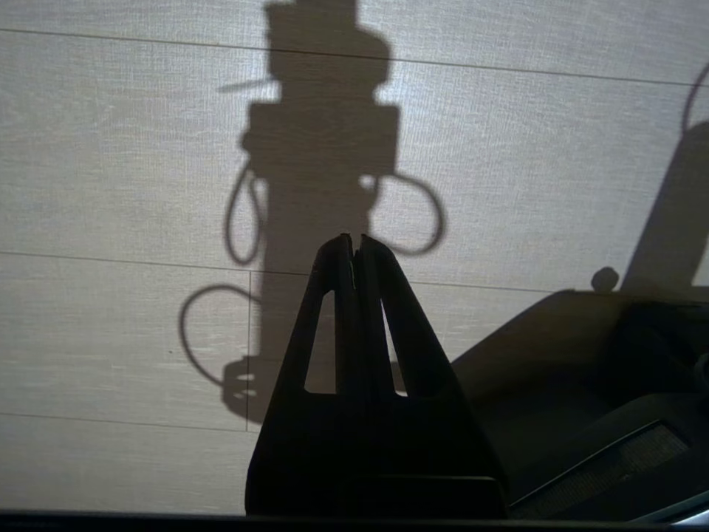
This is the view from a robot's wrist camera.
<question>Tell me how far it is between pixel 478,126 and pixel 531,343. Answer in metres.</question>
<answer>Just about 0.228 m.</answer>
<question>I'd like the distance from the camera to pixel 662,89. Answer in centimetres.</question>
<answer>It's 42.6 cm away.</answer>
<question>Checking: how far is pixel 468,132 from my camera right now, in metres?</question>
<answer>I'd say 0.427 m.</answer>
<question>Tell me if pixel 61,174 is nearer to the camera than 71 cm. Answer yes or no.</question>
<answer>yes</answer>
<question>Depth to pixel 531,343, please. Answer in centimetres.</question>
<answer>Depth: 50.9 cm.</answer>
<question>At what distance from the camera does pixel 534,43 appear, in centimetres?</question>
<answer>That's 40.4 cm.</answer>
